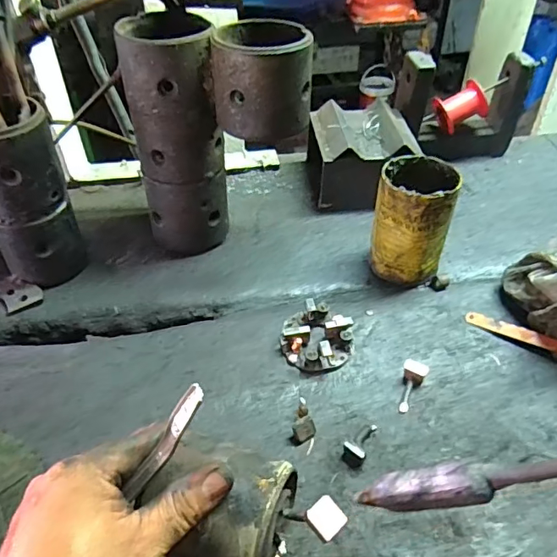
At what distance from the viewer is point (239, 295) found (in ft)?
1.767

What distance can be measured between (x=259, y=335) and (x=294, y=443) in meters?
0.117

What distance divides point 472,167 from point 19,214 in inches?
22.96

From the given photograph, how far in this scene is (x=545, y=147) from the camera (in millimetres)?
755

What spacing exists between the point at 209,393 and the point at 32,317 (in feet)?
0.688

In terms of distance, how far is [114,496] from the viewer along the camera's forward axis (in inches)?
10.92

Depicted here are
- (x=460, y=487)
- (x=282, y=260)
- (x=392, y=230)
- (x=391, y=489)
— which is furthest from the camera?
(x=282, y=260)

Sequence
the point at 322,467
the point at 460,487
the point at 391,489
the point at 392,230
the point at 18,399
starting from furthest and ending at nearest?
the point at 392,230, the point at 18,399, the point at 322,467, the point at 391,489, the point at 460,487

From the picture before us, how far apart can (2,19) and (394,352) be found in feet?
1.506

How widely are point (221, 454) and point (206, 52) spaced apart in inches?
13.21

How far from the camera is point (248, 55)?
0.409 metres

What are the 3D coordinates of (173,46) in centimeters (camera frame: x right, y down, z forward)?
(-8.9, -19.6, 42.6)

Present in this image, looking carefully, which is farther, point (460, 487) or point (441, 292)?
point (441, 292)

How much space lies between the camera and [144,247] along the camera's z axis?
1.946 ft

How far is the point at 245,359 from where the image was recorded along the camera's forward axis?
0.477 metres

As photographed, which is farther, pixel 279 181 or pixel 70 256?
pixel 279 181

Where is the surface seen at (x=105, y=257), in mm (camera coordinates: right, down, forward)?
(-200, -24, 581)

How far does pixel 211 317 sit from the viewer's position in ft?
1.721

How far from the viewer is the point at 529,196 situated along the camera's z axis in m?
0.669

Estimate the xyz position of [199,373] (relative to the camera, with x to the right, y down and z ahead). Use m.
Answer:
(-0.074, 0.089, 0.467)

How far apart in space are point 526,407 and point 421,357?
0.316ft

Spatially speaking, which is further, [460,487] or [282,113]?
[282,113]

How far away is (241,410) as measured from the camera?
0.444 m
